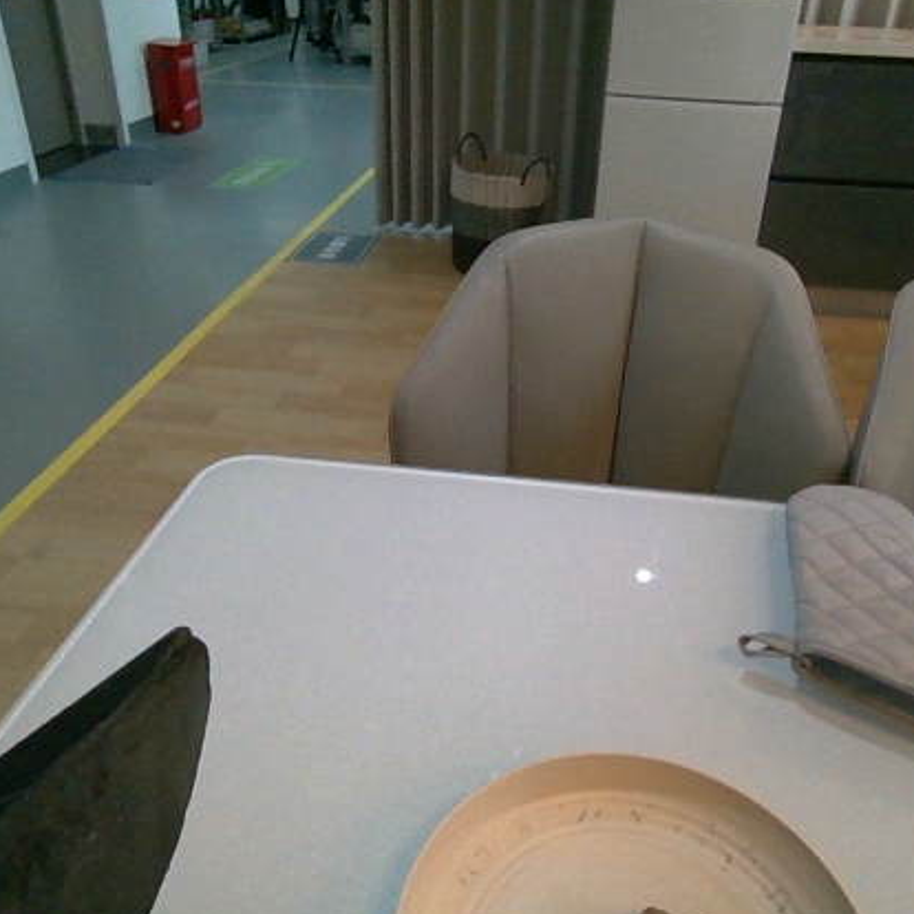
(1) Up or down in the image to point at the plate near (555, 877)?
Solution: down
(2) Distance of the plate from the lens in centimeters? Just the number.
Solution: 46.4
